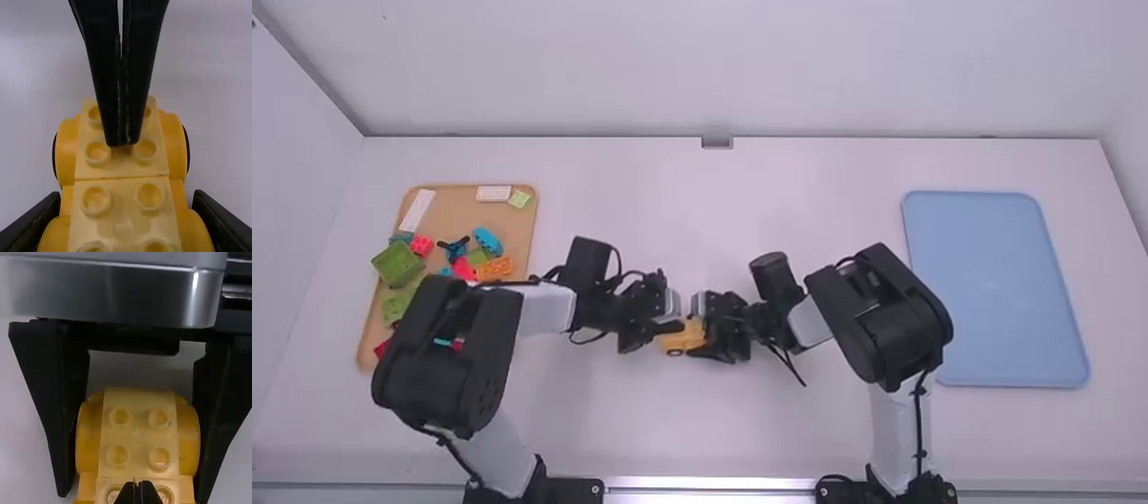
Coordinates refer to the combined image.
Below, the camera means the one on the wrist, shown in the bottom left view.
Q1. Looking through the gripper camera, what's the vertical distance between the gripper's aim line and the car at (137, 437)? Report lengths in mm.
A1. 7 millimetres up

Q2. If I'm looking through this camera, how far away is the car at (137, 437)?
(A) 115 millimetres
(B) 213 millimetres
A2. (A)

